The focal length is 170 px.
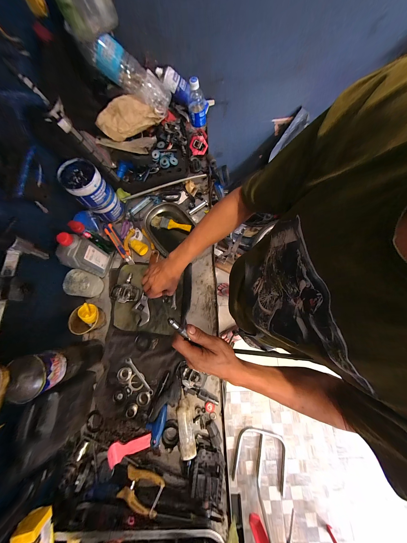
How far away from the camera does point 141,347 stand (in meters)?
0.498

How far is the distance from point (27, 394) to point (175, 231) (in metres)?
0.510

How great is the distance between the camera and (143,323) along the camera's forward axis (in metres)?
0.515

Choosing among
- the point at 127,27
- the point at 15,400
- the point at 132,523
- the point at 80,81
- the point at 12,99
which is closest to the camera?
the point at 15,400

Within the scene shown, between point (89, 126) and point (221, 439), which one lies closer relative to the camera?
point (221, 439)

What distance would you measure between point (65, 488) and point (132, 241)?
646 mm

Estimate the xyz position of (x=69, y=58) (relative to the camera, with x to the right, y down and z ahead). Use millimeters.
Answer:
(-388, -618, 501)

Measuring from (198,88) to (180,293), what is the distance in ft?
2.551

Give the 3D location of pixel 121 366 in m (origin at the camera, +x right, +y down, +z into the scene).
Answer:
(-0.229, 0.265, 0.484)

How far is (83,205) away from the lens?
0.519 meters

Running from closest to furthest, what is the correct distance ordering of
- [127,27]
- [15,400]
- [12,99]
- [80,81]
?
[15,400]
[12,99]
[127,27]
[80,81]

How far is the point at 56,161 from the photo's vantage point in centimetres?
44.9

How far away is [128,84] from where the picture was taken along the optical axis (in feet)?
1.954

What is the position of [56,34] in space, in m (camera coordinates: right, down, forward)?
(-0.385, -0.622, 0.455)

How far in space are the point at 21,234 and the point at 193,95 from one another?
756 millimetres

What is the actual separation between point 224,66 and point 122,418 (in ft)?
3.638

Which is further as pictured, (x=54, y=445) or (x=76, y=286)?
(x=76, y=286)

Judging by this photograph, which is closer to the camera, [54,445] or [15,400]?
[15,400]

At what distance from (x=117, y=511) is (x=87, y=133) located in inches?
39.51

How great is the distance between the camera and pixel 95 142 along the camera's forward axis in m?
0.541

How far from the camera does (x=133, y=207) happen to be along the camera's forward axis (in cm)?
63.5

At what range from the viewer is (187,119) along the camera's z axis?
2.223ft

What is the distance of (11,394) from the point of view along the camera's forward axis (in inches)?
11.25
